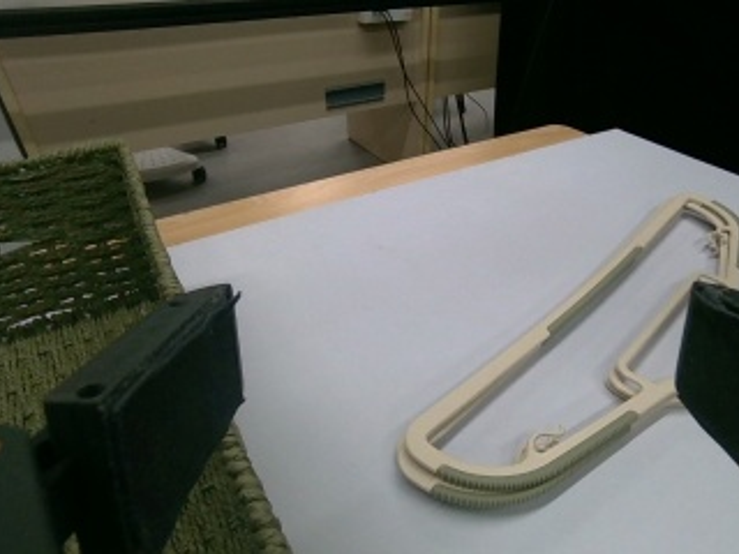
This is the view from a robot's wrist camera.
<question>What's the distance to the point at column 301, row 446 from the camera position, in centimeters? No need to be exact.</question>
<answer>28 cm.</answer>
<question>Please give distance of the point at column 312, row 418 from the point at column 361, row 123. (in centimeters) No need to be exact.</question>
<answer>197 cm.</answer>
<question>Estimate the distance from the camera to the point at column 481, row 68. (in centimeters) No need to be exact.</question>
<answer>175 cm.</answer>
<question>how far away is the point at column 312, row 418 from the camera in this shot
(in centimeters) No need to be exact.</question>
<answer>29 cm.</answer>
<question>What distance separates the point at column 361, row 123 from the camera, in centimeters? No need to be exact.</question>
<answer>213 cm.</answer>
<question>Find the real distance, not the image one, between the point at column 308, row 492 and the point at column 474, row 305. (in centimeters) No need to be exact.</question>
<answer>18 cm.</answer>
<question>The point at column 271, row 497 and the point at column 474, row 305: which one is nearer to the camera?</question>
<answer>The point at column 271, row 497.</answer>
